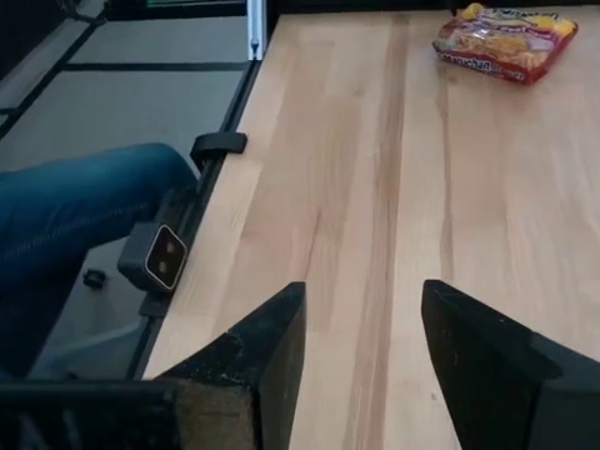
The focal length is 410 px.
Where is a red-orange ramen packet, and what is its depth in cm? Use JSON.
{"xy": [506, 43], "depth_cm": 43.4}
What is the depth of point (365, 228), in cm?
35.6
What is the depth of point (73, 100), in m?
1.963
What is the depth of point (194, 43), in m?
2.113
